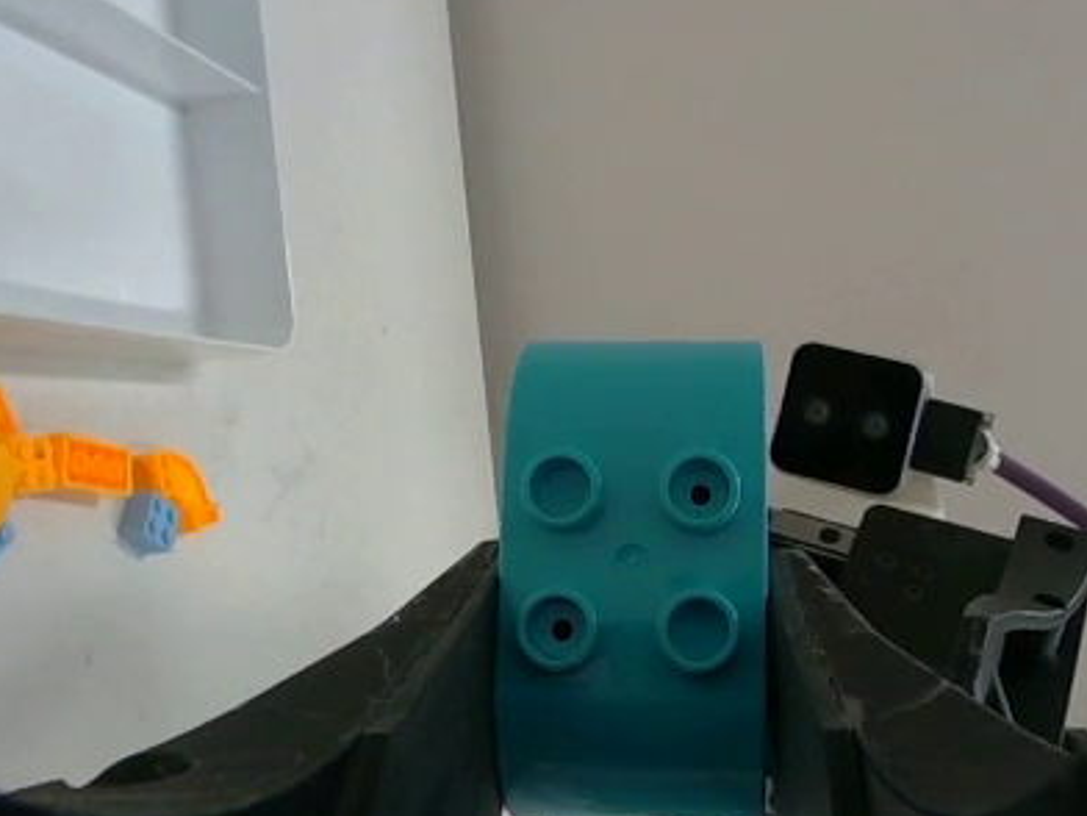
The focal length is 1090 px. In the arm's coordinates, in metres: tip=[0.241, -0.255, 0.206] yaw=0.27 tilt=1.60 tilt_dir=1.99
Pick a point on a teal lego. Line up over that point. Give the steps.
Teal lego: pixel (633, 603)
Where the gripper would land: left of the picture
Gap right in the picture: about -0.015 m (as if seen from straight overhead; perspective puts the point's pixel right of the landing spot)
Gap up in the picture: about -0.019 m
Picture right, in the arm's axes = (cos(yaw), sin(yaw)) = (cos(0.27), sin(0.27)) = (0.964, 0.267)
Picture up, in the arm's axes = (-sin(yaw), cos(yaw)) = (-0.267, 0.964)
Move = gap right * picture right + gap up * picture up = -0.015 * (0.964, 0.267) + (-0.019) * (-0.267, 0.964) = (-0.009, -0.022) m
Goal = tip + move = (0.241, -0.255) + (-0.009, -0.022) = (0.232, -0.277) m
Length of the move = sqrt((-0.009)^2 + (-0.022)^2) = 0.024 m
Lined up before moving (within 0.02 m)? 0.024 >= 0.02, so no
